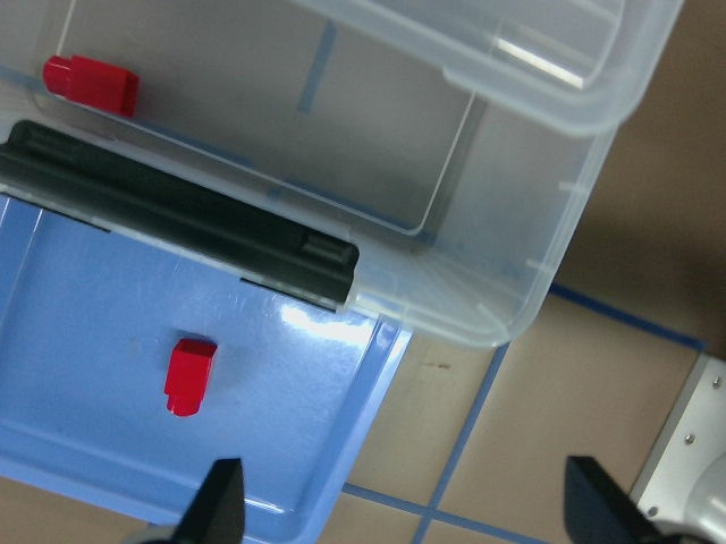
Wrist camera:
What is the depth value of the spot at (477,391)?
48.3 centimetres.
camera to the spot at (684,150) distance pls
46.7 centimetres.
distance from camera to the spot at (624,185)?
46.6 centimetres.
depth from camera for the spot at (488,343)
28.8 centimetres.
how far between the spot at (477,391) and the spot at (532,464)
9.7 centimetres.
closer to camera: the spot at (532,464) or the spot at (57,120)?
The spot at (57,120).
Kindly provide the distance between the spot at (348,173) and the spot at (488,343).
20.4 centimetres.
